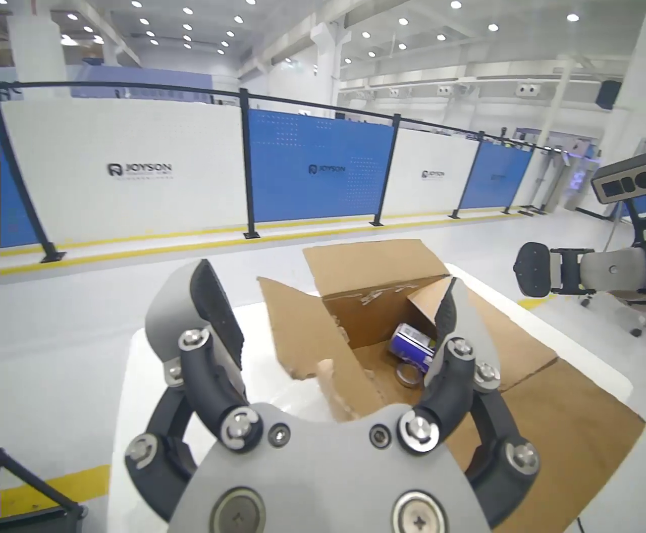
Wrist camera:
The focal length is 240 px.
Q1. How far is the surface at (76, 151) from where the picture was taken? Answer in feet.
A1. About 4.8ft.

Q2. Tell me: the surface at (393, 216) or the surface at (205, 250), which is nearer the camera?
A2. The surface at (205, 250).

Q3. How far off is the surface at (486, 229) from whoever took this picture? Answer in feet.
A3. About 10.7ft.

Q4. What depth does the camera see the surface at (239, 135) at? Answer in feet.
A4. About 6.1ft.

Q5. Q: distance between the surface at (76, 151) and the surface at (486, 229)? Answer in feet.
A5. About 13.9ft.

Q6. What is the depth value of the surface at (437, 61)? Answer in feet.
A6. About 19.3ft.

